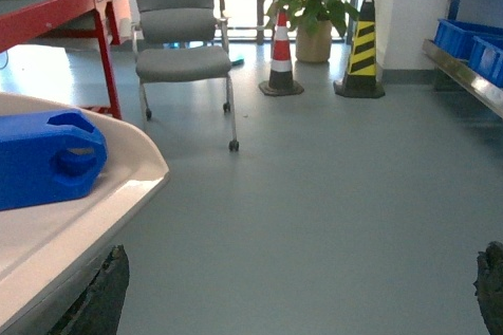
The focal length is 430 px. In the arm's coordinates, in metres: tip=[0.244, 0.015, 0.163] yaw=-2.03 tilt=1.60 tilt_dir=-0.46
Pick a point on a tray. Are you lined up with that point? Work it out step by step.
Tray: pixel (10, 262)
Spot straight below the gripper: below the picture
Gap right in the picture ≈ -0.140 m
Gap up in the picture ≈ 0.088 m
Picture right, in the arm's axes = (cos(yaw), sin(yaw)) = (cos(-2.03), sin(-2.03)) = (-0.443, -0.896)
Picture up, in the arm's axes = (-sin(yaw), cos(yaw)) = (0.896, -0.443)
Move = gap right × picture right + gap up × picture up = -0.140 × (-0.443, -0.896) + 0.088 × (0.896, -0.443) = (0.141, 0.086) m
Target = tip + move = (0.244, 0.015) + (0.141, 0.086) = (0.385, 0.101) m
Length of the move = √(0.141² + 0.086²) = 0.165 m
Lined up (within 0.02 m)? 0.165 ≥ 0.02, so no
